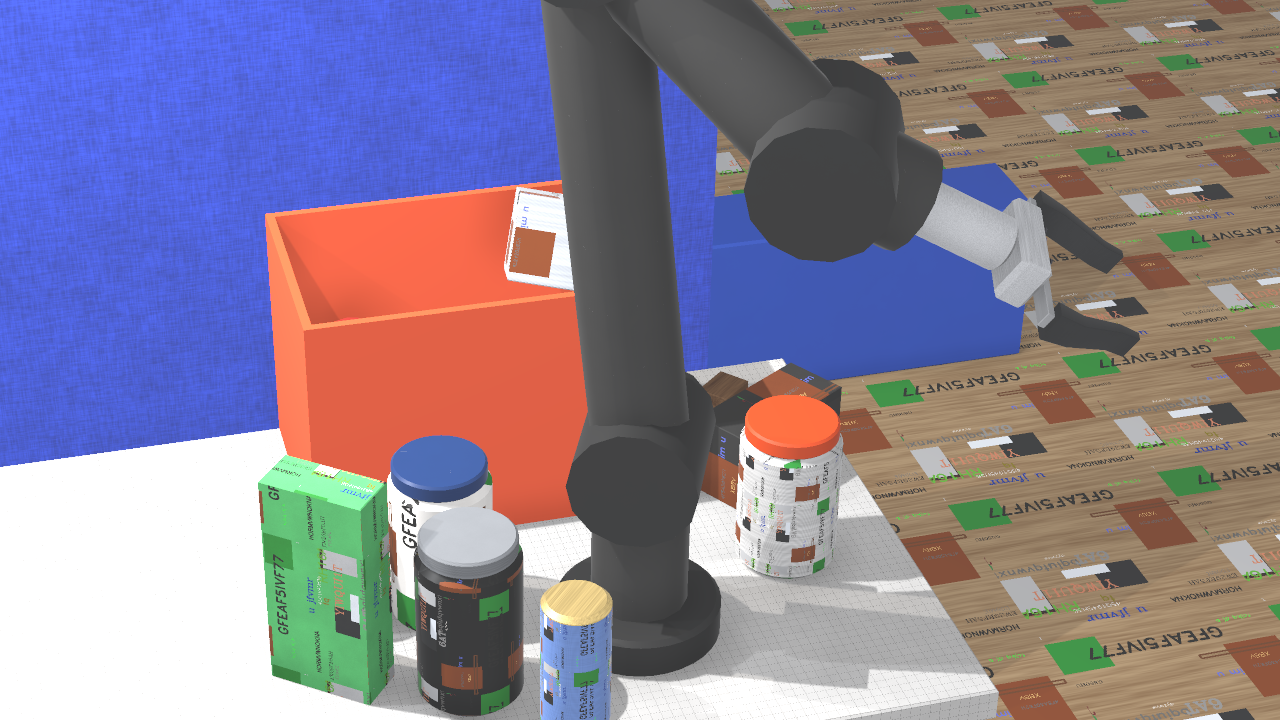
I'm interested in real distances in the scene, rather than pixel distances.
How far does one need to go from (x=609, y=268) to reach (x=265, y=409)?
827 mm

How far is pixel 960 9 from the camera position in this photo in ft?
17.074

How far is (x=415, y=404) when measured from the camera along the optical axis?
6.559 feet

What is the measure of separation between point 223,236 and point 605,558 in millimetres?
667

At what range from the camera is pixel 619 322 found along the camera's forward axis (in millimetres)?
1782

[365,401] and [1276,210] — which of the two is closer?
[365,401]

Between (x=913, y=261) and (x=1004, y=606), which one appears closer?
(x=1004, y=606)

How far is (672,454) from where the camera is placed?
181.5 centimetres

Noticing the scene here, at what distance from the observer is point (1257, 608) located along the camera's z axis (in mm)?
3439

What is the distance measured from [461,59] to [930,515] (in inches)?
58.72

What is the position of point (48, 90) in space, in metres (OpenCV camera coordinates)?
(-0.545, -0.249, 2.250)

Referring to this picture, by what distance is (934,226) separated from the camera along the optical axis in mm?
1682

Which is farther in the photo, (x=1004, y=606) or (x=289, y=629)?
(x=1004, y=606)

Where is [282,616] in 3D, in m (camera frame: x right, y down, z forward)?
(-0.275, 0.197, 1.874)

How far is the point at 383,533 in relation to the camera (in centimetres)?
183.4

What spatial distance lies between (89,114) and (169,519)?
42.4 cm

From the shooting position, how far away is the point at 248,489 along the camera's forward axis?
2128 millimetres
